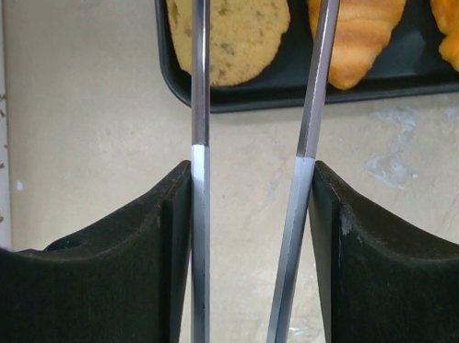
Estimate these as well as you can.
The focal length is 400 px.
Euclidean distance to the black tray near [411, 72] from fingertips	174 millimeters
